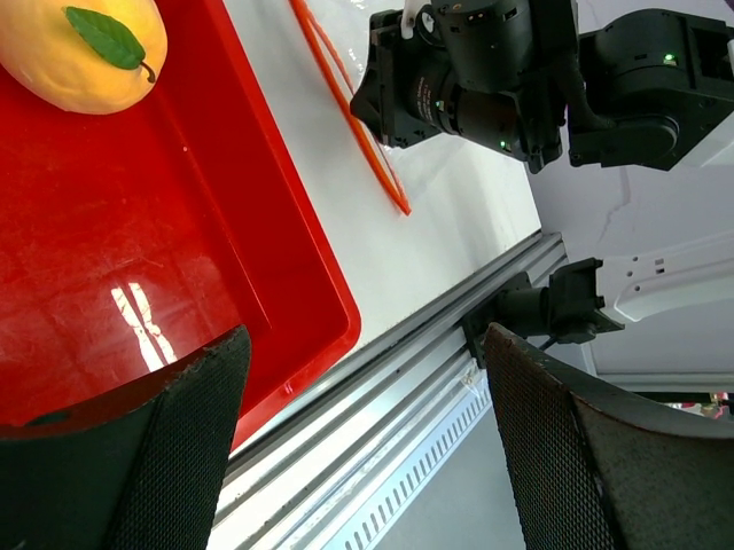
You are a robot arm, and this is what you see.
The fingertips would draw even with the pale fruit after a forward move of 5.0 in.
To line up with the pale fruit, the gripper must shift left.
